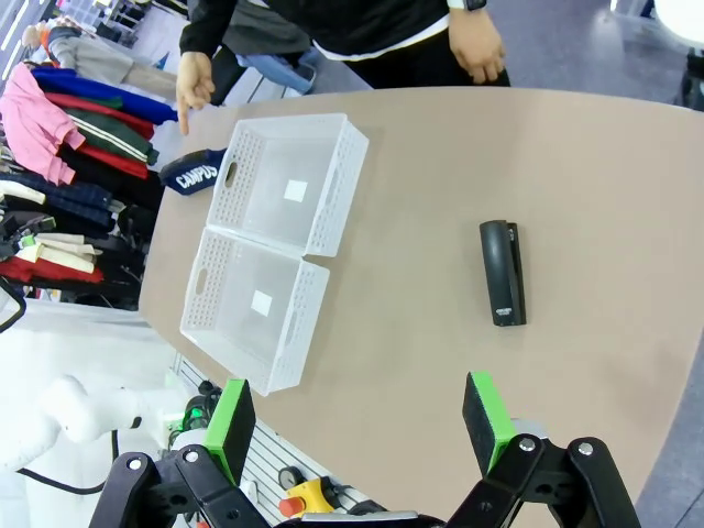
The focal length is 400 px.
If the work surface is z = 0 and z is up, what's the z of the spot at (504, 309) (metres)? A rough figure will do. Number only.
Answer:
0.04
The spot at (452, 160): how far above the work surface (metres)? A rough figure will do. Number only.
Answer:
0.00
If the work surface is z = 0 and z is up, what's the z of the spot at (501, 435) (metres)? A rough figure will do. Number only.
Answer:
0.35
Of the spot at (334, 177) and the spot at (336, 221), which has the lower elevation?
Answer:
spot at (336, 221)
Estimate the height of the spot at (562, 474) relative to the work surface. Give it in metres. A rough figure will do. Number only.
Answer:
0.35
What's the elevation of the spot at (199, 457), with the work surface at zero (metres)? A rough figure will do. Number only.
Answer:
0.40
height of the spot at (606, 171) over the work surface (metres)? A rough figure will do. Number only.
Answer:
0.00
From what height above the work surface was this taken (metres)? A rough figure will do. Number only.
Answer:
0.46
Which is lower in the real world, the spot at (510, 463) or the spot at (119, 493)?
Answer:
spot at (510, 463)
